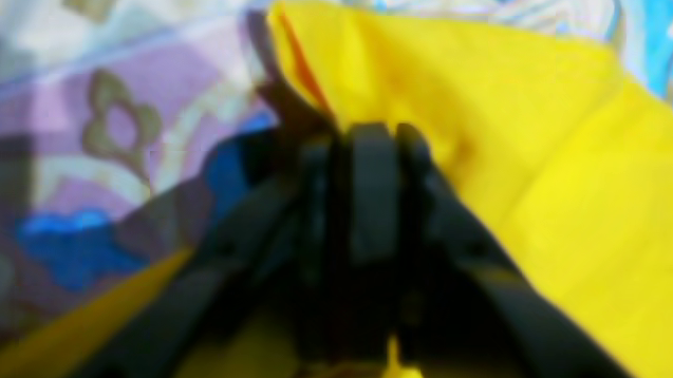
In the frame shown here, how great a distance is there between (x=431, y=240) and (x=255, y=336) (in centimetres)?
3.1

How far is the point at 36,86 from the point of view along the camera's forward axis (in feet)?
0.31

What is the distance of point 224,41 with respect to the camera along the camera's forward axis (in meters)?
0.11

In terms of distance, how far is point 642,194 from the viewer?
0.513 feet

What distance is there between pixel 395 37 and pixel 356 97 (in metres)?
0.02

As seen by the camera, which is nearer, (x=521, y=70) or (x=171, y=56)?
(x=171, y=56)

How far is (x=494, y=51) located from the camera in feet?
0.43

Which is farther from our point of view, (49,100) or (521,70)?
(521,70)

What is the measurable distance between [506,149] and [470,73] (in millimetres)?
20

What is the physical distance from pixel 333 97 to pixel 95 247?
0.05 meters

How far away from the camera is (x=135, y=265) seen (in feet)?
0.34

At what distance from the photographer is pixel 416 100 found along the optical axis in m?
0.12

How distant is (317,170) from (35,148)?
4.6 cm

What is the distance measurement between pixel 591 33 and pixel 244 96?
0.312 ft

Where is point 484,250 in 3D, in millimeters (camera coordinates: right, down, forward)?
(23, 9, 86)

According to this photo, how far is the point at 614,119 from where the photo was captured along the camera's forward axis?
14.8cm

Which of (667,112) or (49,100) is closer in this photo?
(49,100)

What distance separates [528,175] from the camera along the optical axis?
13.6 centimetres

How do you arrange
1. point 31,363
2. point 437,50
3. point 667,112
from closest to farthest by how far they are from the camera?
point 31,363 → point 437,50 → point 667,112

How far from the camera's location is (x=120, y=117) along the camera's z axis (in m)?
0.10

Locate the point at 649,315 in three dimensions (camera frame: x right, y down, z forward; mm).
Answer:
(92, 37, 164)

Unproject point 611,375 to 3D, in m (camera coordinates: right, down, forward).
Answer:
(0.032, 0.022, 0.064)

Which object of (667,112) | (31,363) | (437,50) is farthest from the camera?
(667,112)
